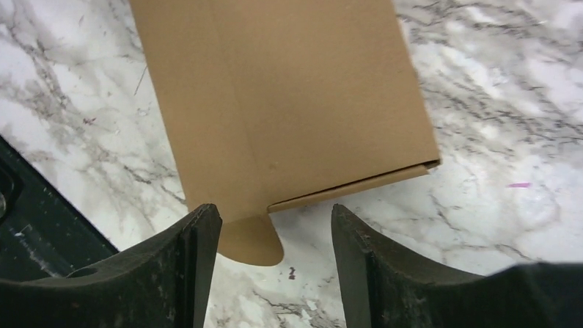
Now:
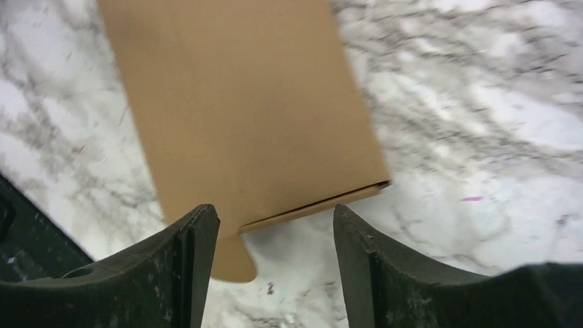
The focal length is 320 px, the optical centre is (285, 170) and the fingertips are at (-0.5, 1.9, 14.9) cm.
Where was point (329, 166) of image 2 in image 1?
[373, 142]
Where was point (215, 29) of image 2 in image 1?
out of view
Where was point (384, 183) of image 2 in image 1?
[432, 163]
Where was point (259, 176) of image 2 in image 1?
[294, 151]
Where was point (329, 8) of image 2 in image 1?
out of view
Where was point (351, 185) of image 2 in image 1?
[395, 164]
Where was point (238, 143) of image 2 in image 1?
[271, 114]
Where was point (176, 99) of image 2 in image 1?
[203, 64]
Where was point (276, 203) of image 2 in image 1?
[309, 181]
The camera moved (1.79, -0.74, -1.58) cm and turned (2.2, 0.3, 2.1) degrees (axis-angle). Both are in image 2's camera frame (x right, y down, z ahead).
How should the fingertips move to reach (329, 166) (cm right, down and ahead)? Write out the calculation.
Same point in image 1: (373, 142)
Lens distortion: small
Corrected for the turn = (373, 142) rotated by (-2.2, -0.3, -2.1) degrees = (370, 151)
Shift in x = 370 − 329 = 41 px
Pixels from centre = 370 − 285 = 85 px
Depth = (focal length × move right − pixels from centre × move ahead) ÷ shift = (320 × 1.79 − 85 × (-1.58)) ÷ 41 = (572.8 − (-134.3)) ÷ 41 = 707.1 ÷ 41 = 17.2 cm
Right of the camera = (x − centre x) × depth ÷ focal length = (329 − 285) × 17.2 ÷ 320 = 2.4 cm
Down from the camera = (y − centre y) × depth ÷ focal length = (166 − 170) × 17.2 ÷ 320 = -0.2 cm
Offset = (right, down, depth) − fingertips = (2.4, -0.2, 17.2) − (-0.5, 1.9, 14.9) = (2.9, -2.1, 2.3) cm
Between the fingers? no
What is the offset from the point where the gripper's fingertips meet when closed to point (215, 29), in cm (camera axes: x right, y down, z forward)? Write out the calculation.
Same point in image 1: out of view, so can't triangulate
Depth by eye ≈ 19.0 cm
Right of the camera = (x − centre x) × depth ÷ focal length = (215 − 285) × 19.0 ÷ 320 = -4.2 cm
Down from the camera = (y − centre y) × depth ÷ focal length = (29 − 170) × 19.0 ÷ 320 = -8.4 cm
Offset = (right, down, depth) − fingertips = (-4.2, -8.4, 19.0) − (-0.5, 1.9, 14.9) = (-3.7, -10.3, 4.1) cm
Between the fingers? no
